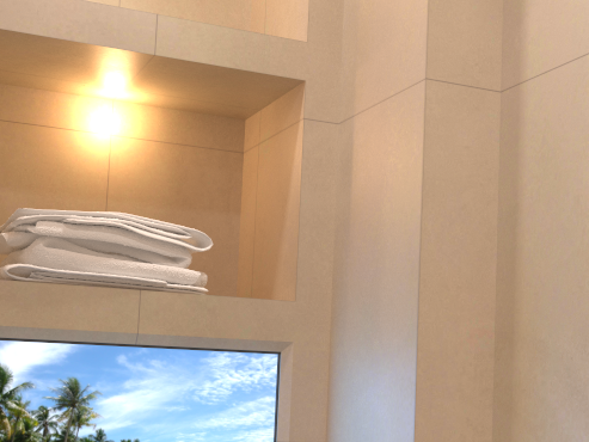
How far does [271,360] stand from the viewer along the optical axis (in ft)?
6.77

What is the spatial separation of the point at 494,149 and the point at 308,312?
503 millimetres

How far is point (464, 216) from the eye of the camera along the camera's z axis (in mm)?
1808

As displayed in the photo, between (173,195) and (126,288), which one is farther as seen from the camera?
(173,195)

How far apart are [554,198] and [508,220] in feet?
0.45

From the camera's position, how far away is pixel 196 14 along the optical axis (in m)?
2.48

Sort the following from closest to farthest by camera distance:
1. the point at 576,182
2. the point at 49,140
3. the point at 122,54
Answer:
1. the point at 576,182
2. the point at 122,54
3. the point at 49,140

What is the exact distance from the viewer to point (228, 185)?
2.46m

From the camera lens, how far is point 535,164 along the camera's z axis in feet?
5.70

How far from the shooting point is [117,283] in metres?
1.97

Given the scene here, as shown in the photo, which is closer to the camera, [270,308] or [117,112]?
[270,308]

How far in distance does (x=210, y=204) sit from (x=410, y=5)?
0.75 m

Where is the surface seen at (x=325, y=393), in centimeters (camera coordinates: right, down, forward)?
(6, 34, 208)

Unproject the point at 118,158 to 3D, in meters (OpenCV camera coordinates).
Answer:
(-0.38, -0.14, 2.37)

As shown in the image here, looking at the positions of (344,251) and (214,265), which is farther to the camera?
(214,265)

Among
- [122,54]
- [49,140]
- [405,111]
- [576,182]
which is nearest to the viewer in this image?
[576,182]

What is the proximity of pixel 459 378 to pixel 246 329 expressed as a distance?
1.51ft

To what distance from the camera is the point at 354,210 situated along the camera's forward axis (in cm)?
204

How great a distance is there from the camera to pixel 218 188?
2.45 m

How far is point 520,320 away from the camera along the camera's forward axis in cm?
173

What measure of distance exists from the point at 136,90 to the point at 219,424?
0.74m

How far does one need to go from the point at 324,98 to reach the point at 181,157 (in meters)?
0.43

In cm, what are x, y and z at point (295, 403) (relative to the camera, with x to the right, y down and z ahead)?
(0, 35, 205)
